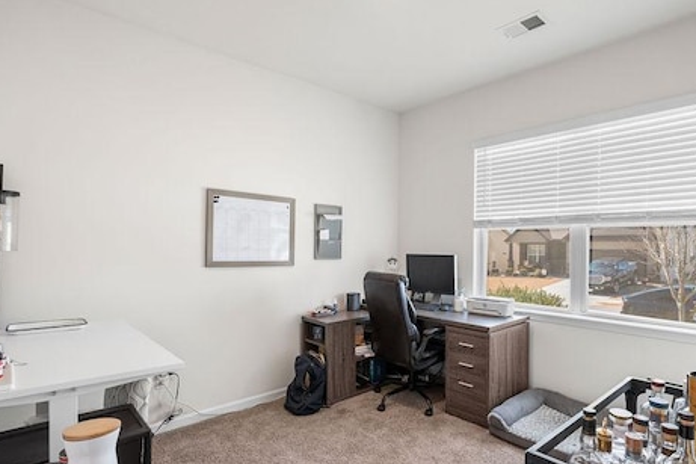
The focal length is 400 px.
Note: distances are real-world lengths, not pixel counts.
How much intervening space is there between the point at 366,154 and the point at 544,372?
2605 mm

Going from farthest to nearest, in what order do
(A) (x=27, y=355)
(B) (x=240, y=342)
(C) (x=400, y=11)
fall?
(B) (x=240, y=342) > (C) (x=400, y=11) > (A) (x=27, y=355)

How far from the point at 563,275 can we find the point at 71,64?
3.65 m

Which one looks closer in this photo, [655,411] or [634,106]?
[655,411]

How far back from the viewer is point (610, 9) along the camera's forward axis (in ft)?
7.74

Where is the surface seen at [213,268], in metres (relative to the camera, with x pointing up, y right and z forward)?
(-0.29, -1.00, 3.15)

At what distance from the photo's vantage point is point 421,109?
13.6 feet

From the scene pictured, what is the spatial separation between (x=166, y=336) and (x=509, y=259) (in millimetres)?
2782

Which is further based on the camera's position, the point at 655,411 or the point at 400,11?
the point at 400,11

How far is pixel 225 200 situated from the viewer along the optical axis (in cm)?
321

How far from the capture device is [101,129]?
2.76 metres

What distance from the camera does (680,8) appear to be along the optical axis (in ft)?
7.50

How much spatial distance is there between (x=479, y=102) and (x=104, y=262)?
3.19 meters

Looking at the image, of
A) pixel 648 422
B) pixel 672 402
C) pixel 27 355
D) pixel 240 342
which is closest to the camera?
pixel 648 422

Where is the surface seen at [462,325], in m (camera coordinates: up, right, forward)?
(-0.71, 0.88, 2.87)

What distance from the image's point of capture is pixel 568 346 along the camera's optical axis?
9.11 feet

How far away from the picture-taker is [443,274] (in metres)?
3.56

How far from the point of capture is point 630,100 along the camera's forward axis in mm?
2600

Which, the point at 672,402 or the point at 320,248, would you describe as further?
the point at 320,248

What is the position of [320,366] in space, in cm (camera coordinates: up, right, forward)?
(-109, -20, 317)

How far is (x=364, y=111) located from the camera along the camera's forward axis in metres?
4.12

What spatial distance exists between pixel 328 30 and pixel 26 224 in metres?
2.19

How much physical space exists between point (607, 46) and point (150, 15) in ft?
10.2
